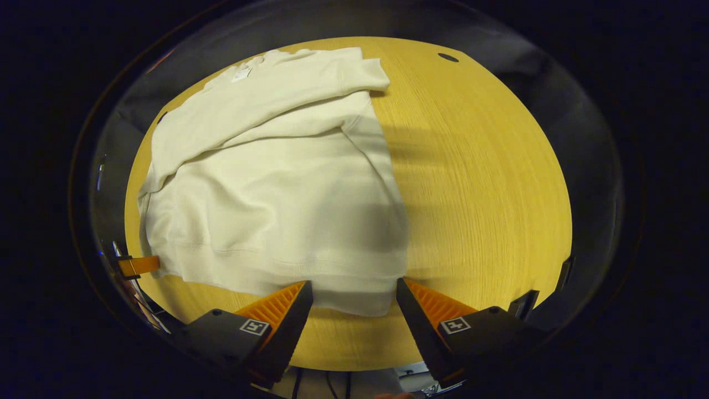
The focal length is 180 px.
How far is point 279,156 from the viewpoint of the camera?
160mm

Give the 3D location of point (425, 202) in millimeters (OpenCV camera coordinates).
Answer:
(66, -2, 160)

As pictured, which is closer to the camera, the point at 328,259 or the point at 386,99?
the point at 328,259

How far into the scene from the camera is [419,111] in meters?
0.184

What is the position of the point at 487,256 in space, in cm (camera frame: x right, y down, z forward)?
(14.4, 6.5, 14.6)

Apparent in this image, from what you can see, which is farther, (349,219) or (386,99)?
(386,99)

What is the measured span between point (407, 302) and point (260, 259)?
0.437 ft

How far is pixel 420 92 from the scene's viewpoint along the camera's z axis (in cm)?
19.3

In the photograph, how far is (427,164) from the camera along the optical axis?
0.552 ft

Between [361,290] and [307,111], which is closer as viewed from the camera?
[361,290]

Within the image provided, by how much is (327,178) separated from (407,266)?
118mm

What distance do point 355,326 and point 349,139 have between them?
214 mm

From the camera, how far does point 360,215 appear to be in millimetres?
154

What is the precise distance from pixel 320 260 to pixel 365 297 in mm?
56

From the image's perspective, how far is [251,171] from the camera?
153 mm

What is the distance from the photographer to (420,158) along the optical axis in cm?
16.9

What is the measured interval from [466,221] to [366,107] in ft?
0.591

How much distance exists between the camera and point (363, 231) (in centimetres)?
15.0

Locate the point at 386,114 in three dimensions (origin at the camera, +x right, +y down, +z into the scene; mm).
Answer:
(36, -121, 182)

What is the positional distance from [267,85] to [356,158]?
0.665ft

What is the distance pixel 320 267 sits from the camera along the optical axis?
14.0 centimetres
